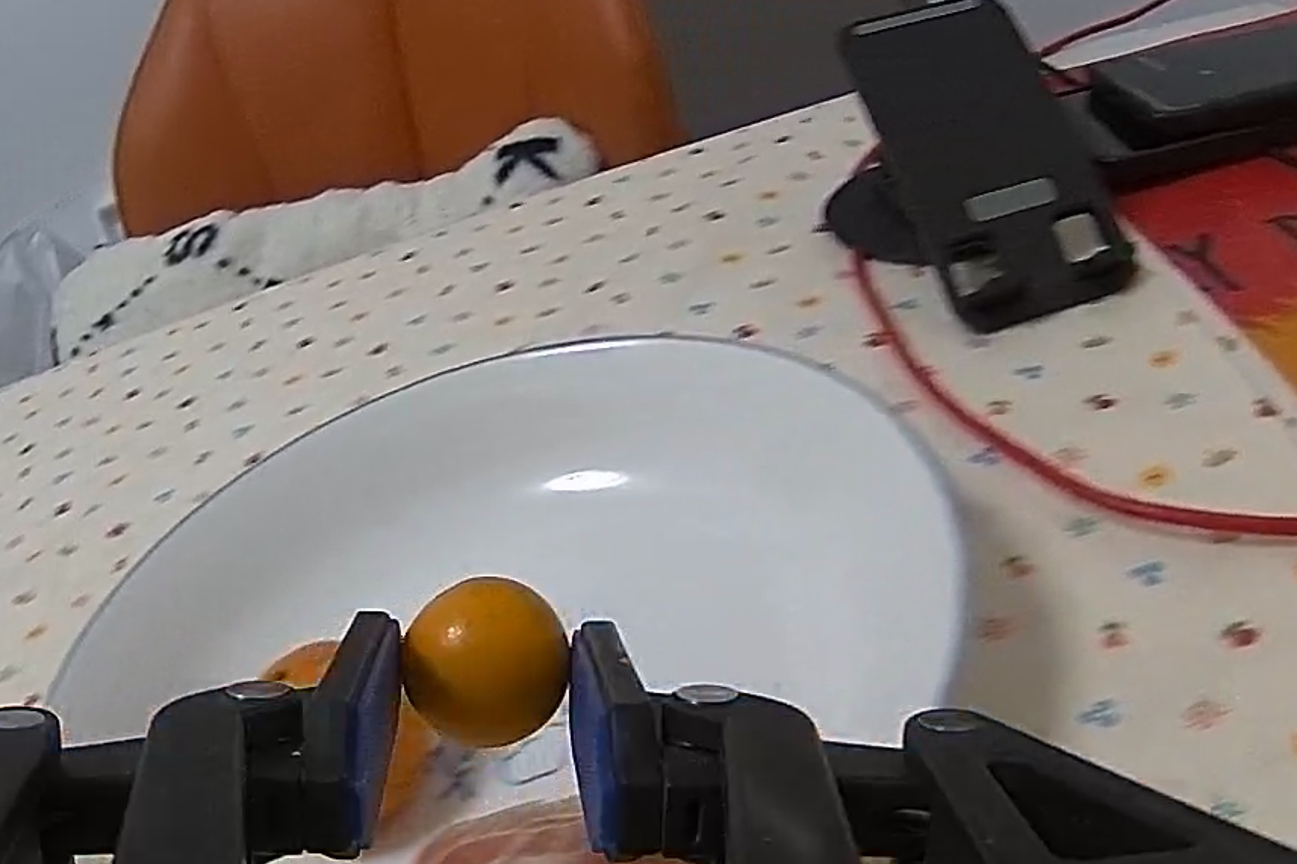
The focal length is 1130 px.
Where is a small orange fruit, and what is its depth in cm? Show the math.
Position in the image: (489, 646)
Edge pixels: (485, 577), (485, 746)
Span in pixels = 746 − 577 = 169 px
Real span ≈ 2.0 cm
Distance = focal length × real span ÷ span in pixels = 1130 × 2.0 ÷ 169 = 13.4 cm
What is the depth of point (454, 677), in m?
0.128
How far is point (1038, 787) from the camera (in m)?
0.079
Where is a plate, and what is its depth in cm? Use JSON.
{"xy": [733, 504], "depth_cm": 26.0}
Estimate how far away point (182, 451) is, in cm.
42.0
